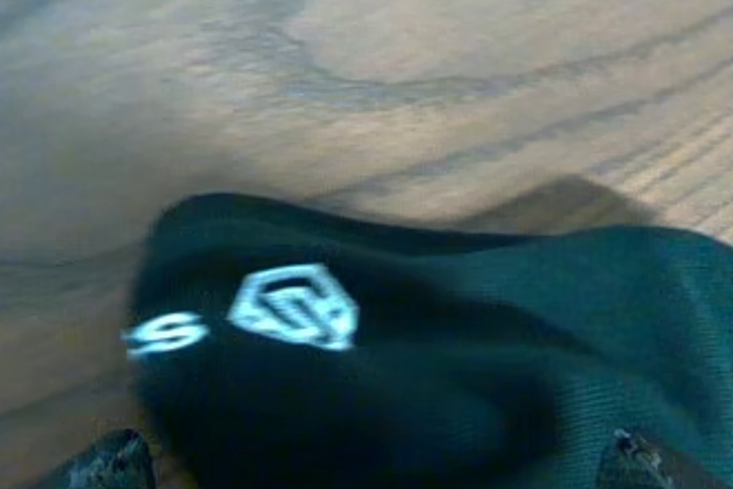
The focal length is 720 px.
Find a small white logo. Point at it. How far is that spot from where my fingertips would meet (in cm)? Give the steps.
Where the fingertips would meet: pixel (373, 468), depth ≈ 9.5 cm
Small white logo: pixel (294, 307), depth ≈ 11.4 cm
Ahead = object depth - fingertip depth = 11.4 - 9.5 = 1.9 cm
Right of the fingertips ≈ -1.3 cm
Down from the fingertips ≈ -1.9 cm
Distance = √(ahead² + right² + down²) = √(1.9² + (-1.3)² + (-1.9)²) = 3.0 cm
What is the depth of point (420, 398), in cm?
11.7
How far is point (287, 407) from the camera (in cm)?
11.5
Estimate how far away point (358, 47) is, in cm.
15.4
